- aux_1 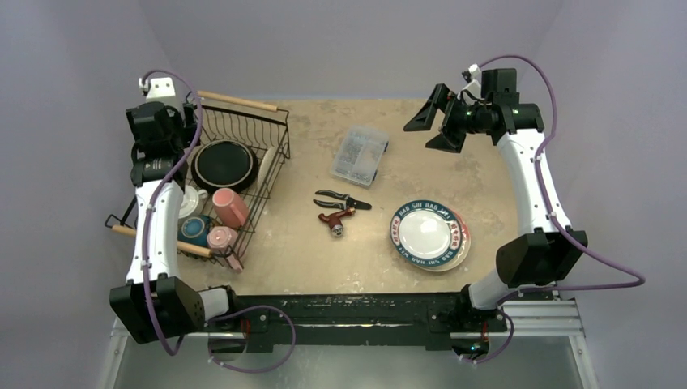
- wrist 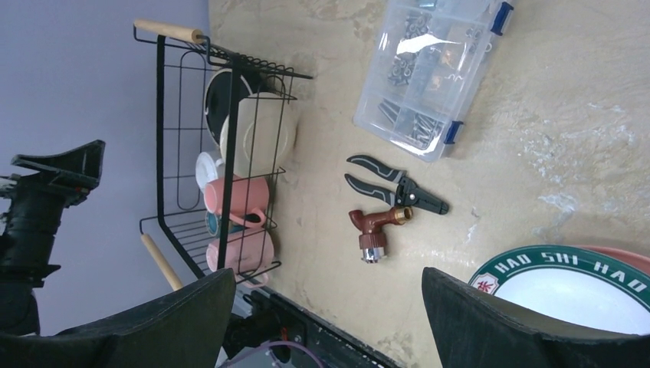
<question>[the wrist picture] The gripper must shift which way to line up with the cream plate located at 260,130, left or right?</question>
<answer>left</answer>
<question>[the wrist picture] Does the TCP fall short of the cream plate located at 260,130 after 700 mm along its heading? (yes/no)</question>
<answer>no</answer>
